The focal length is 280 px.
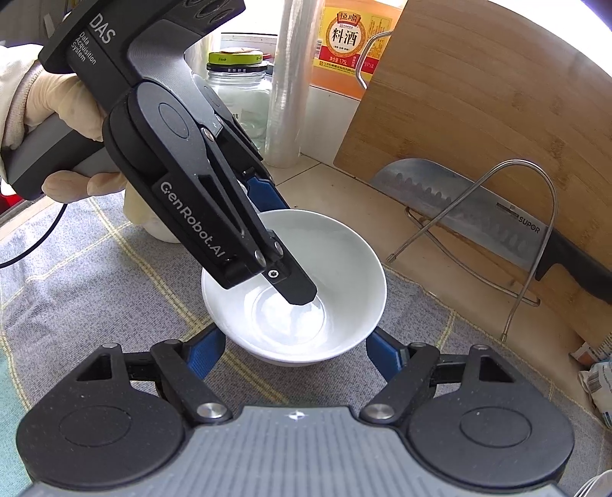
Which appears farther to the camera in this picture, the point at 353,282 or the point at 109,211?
the point at 109,211

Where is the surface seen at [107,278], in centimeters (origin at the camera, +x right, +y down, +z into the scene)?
(-15.8, 1.3, 20.1)

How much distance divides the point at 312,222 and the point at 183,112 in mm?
106

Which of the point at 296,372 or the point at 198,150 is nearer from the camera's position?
the point at 198,150

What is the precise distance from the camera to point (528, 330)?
225mm

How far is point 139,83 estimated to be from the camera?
7.3 cm

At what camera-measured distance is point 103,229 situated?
24.1cm

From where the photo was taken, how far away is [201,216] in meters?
0.086

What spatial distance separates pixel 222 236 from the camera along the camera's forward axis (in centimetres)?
9.2

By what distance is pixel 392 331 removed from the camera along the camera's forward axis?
0.207 m

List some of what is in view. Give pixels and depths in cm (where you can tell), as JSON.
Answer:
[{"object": "glass jar", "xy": [236, 83]}, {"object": "white bowl", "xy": [337, 268], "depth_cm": 17.7}]

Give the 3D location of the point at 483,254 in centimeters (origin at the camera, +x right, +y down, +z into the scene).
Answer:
(16.9, -0.7, 21.5)

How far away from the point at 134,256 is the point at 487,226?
308 mm

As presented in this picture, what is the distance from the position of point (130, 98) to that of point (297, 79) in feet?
0.907

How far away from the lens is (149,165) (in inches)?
2.93

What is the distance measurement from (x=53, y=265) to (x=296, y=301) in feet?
0.787

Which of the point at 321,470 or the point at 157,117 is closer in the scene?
the point at 321,470

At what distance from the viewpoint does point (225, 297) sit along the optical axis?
0.462 feet
